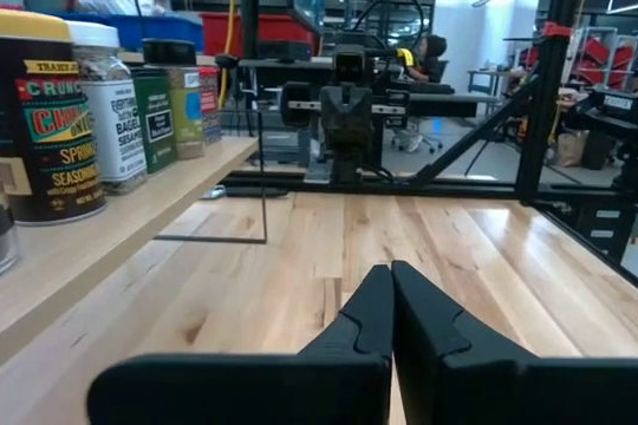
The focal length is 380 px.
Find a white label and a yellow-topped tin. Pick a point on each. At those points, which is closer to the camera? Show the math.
White label: pixel (112, 105), depth ≈ 25.1 cm
Yellow-topped tin: pixel (0, 23), depth ≈ 17.7 cm
Depths: 17.7 < 25.1
Closer: yellow-topped tin
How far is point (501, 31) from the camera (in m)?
4.561
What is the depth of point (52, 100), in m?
0.200
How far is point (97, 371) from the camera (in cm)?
31.4
